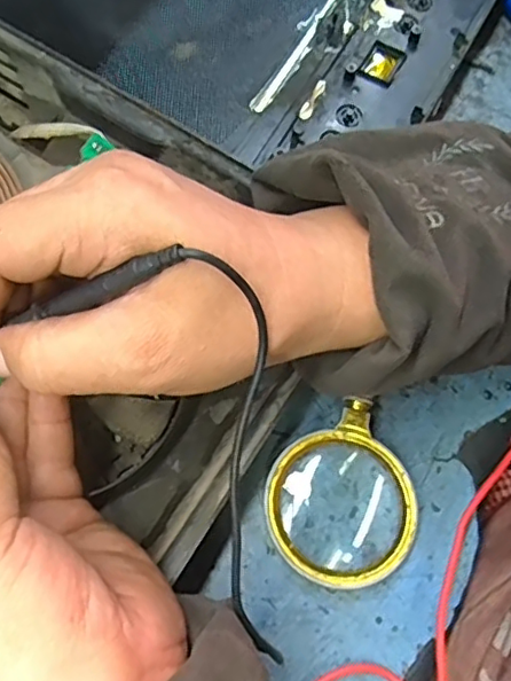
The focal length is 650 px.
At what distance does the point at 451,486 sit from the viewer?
0.33 m

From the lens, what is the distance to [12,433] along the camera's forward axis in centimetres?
26.4

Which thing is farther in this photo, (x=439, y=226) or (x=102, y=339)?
(x=439, y=226)

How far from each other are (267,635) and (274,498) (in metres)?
0.06

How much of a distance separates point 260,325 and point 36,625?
0.372ft

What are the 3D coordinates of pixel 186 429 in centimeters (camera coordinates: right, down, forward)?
(-3.4, 4.2, 31.8)

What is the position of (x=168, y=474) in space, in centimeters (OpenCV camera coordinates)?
(-4.1, 6.2, 31.2)

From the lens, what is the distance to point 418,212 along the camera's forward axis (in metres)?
0.24

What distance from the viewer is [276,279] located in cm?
22.1

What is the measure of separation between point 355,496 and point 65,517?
0.14m

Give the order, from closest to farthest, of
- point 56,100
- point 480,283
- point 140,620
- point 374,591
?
point 140,620 → point 480,283 → point 374,591 → point 56,100

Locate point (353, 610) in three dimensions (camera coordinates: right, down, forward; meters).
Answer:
(0.043, 0.121, 0.313)

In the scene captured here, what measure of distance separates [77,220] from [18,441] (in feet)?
0.37

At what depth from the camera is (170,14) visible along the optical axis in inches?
15.93

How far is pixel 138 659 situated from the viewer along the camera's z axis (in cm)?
21.6

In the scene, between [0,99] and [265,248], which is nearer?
[265,248]

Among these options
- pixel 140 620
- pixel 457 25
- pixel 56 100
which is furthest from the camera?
pixel 457 25

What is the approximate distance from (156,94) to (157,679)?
31.0cm

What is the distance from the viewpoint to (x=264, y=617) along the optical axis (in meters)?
0.31

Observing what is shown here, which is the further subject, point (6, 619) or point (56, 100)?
point (56, 100)

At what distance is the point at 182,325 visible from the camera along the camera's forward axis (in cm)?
20.7

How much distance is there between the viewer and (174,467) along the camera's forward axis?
312 millimetres

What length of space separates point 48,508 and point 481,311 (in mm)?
183
